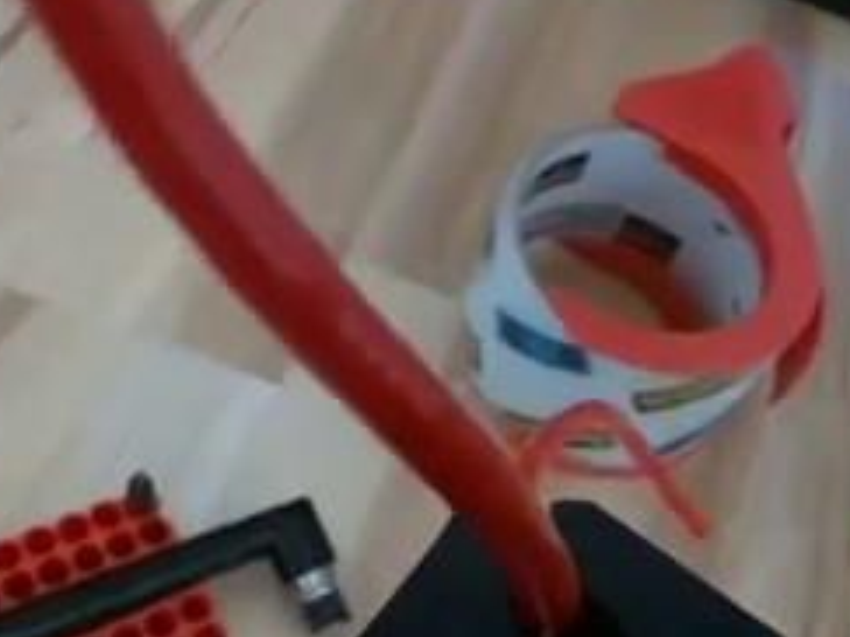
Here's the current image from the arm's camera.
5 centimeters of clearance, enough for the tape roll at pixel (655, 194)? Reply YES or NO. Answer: NO
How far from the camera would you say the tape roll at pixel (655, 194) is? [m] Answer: 0.332 meters
